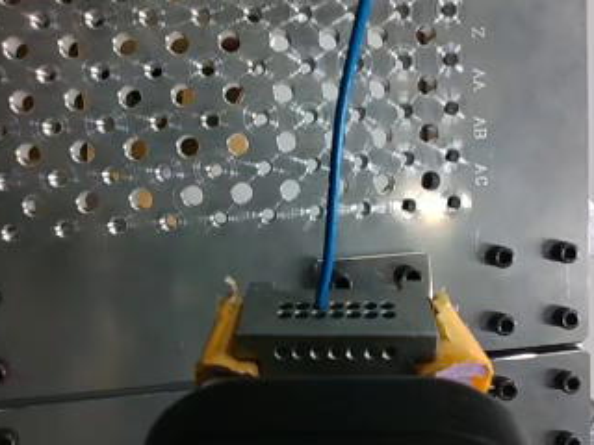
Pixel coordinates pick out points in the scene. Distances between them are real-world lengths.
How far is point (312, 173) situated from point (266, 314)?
0.120 m

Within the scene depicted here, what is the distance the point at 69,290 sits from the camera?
22.9 cm

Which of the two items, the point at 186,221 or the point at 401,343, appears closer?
the point at 401,343

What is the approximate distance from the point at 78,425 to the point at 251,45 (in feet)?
0.557

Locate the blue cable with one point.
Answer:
[340, 139]

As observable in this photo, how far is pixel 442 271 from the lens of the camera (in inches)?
9.46

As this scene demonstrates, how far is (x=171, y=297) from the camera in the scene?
0.232 meters

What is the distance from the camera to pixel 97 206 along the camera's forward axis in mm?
227

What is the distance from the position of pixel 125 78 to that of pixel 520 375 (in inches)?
8.29

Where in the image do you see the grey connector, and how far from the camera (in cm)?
[335, 321], 11.7 cm

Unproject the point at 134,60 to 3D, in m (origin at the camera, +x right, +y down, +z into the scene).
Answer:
(-0.063, -0.063, 0.224)

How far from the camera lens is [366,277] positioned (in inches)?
9.20

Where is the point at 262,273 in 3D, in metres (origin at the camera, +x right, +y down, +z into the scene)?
(-0.014, 0.021, 0.234)

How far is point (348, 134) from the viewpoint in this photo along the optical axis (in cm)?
23.2

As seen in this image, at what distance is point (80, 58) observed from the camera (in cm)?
22.3

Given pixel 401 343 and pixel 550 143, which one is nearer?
pixel 401 343

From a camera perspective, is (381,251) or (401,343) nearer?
(401,343)

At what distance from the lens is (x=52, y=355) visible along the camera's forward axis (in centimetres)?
23.0
